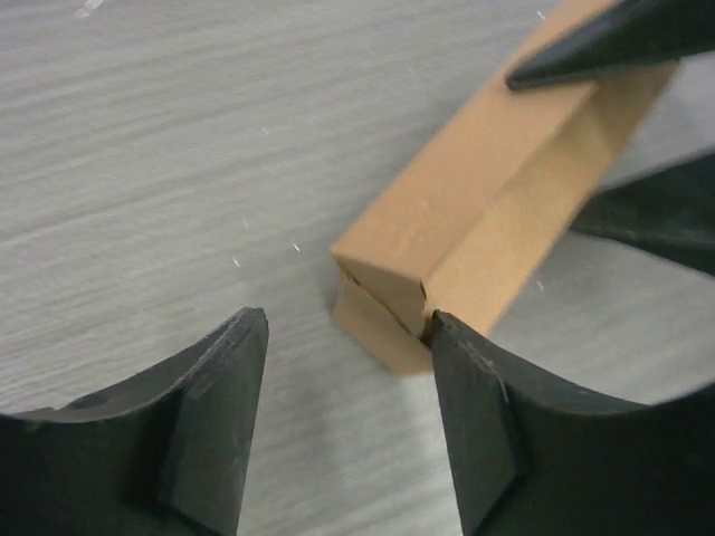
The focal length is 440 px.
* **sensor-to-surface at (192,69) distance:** 28 cm
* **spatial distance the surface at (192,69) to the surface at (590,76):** 23 cm
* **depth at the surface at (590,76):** 14 cm
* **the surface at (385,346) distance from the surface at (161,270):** 13 cm
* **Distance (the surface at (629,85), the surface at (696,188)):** 5 cm
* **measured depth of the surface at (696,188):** 17 cm
